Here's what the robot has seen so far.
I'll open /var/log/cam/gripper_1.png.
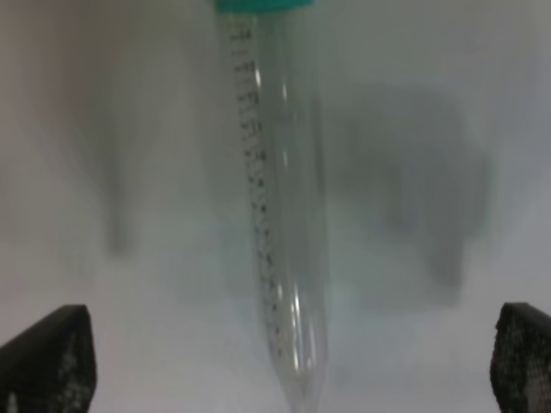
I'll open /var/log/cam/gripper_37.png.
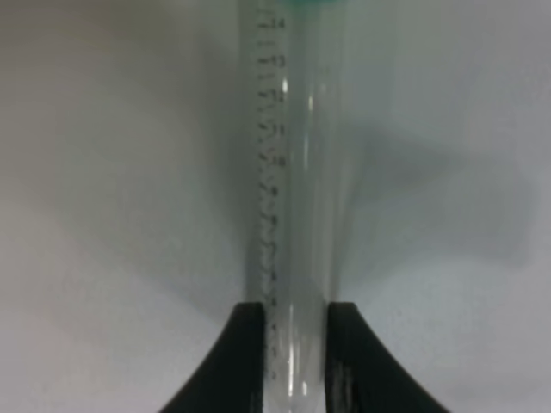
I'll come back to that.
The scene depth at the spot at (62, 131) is 125 mm.
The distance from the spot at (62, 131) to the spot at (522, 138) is 111 mm.
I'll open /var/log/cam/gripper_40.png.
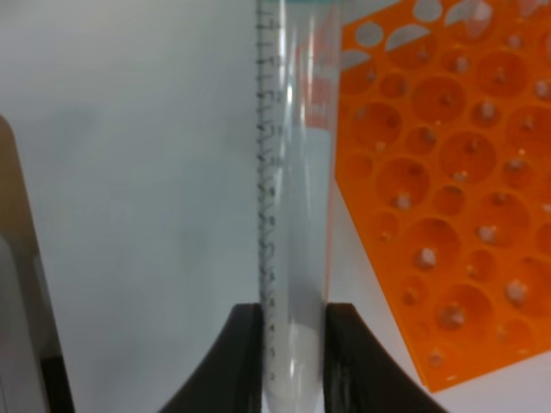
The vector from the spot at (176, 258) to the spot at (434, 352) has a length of 174 mm.
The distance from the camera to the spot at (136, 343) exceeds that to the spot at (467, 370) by 72 mm.
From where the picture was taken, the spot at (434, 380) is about 275 mm away.
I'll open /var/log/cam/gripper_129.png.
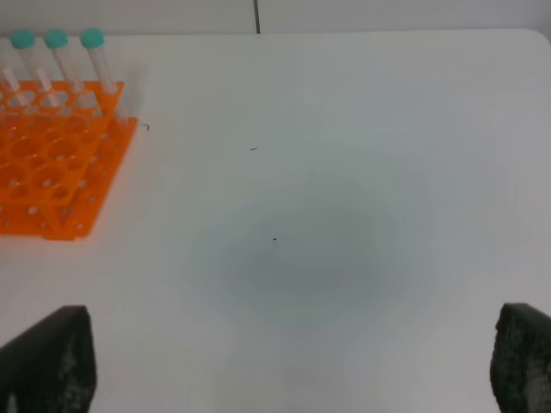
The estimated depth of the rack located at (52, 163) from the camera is 478 mm.
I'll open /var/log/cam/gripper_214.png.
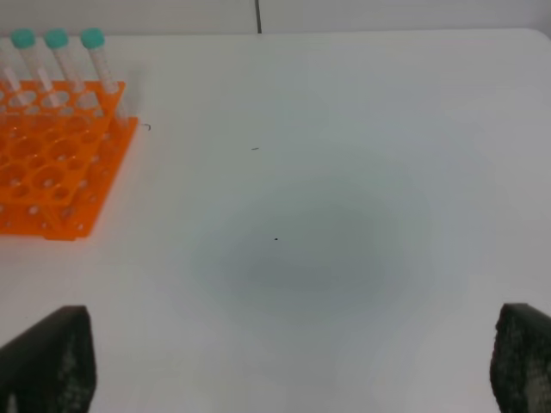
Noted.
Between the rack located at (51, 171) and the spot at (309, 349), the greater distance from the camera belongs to the rack located at (51, 171).
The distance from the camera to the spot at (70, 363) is 108 mm.
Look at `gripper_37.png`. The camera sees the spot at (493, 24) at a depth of 121 mm.
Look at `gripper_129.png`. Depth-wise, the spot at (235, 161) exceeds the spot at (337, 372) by 162 mm.
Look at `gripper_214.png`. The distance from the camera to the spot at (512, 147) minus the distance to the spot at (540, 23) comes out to -157 mm.
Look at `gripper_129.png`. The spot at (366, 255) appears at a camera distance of 460 mm.
